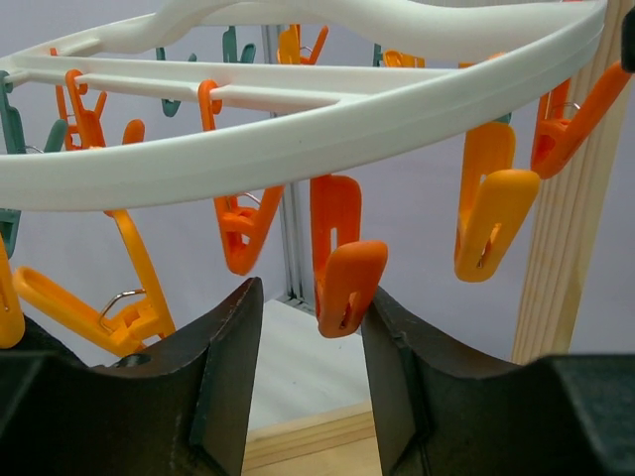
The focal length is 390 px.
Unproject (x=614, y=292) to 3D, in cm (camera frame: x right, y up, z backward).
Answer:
(37.9, -6.5, -49.0)

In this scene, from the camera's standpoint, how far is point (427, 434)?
6.9cm

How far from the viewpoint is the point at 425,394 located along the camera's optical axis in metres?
0.07

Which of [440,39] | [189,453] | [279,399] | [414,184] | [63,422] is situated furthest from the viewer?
[414,184]

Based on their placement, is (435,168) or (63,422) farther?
(435,168)

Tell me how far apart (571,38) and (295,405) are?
544 millimetres

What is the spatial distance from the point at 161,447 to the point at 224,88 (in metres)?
0.12

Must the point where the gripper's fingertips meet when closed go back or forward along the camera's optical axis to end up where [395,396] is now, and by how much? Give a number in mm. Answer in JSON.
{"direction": "back", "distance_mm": 54}

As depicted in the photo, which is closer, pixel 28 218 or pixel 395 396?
pixel 395 396

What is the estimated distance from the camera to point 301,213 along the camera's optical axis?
0.81 m

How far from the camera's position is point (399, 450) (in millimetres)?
91

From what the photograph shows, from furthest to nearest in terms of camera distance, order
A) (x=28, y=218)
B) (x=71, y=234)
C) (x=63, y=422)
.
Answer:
(x=71, y=234), (x=28, y=218), (x=63, y=422)

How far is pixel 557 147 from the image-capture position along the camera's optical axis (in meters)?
0.17

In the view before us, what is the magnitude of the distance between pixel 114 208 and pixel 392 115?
7.5cm

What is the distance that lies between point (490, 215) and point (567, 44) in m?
0.06

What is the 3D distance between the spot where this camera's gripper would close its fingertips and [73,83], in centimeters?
16.3

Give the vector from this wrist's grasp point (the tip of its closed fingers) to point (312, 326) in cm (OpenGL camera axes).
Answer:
(-1.1, -14.2, -58.4)

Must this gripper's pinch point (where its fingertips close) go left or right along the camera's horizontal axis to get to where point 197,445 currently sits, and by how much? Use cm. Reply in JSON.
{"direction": "left", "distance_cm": 2.1}

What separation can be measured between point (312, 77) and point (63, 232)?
50.8cm

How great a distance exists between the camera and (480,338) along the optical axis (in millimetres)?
634

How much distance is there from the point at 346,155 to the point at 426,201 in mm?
546

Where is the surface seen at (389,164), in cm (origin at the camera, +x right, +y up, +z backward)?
(11.6, 12.8, -64.0)

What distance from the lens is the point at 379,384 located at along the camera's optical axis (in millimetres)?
118

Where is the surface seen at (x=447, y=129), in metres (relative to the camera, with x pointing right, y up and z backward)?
(0.035, 0.031, -0.106)

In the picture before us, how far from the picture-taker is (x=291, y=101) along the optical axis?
126 millimetres

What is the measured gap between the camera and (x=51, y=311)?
0.11 m

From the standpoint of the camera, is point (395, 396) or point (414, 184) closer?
point (395, 396)
